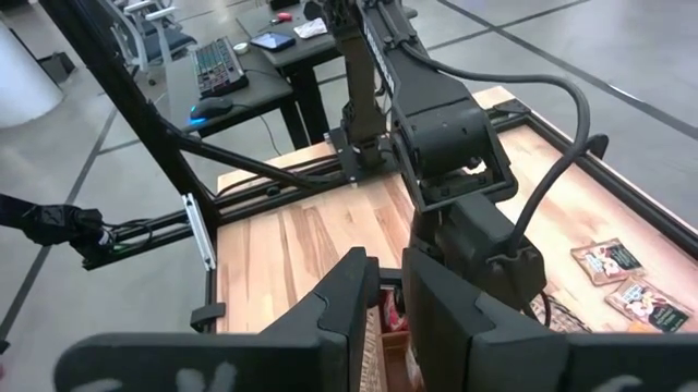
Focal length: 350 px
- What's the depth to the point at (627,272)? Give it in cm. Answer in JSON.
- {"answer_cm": 51.1}
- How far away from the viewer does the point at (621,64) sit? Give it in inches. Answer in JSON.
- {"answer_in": 91.3}
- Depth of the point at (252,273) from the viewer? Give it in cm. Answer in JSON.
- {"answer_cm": 65.0}
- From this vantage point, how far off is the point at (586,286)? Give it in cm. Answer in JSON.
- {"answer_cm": 51.1}
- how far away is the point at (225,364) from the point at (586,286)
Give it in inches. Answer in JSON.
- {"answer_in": 23.8}
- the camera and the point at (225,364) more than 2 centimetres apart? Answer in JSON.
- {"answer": true}
